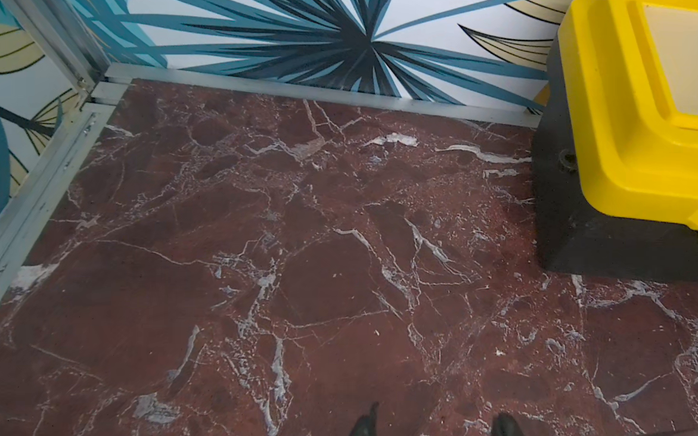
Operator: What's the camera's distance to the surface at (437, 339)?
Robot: From the viewpoint of this photo, the surface at (437, 339) is 32.4 centimetres away.
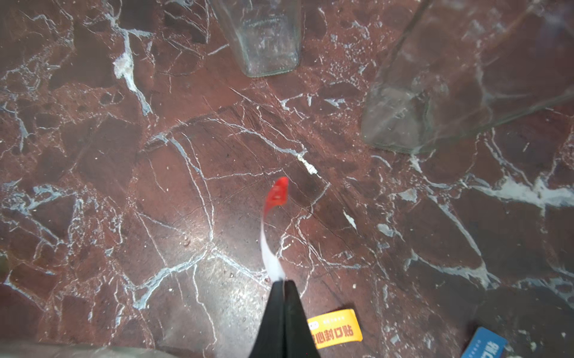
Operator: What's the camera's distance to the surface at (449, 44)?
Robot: From the viewpoint of this photo, the surface at (449, 44) is 17.0 centimetres away.
